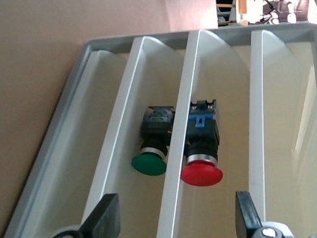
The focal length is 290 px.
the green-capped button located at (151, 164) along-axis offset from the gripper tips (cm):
14.9
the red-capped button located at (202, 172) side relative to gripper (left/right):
right
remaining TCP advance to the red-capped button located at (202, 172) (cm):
8.1
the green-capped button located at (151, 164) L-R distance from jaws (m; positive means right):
-0.038
